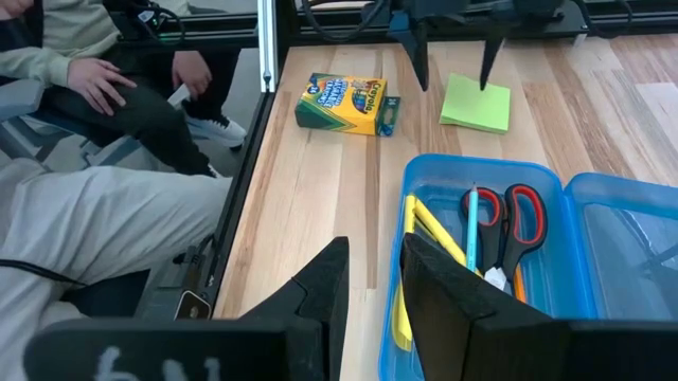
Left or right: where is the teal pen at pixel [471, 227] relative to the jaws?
Right.

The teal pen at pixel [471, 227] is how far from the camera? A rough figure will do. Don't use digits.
Thirty-one centimetres.

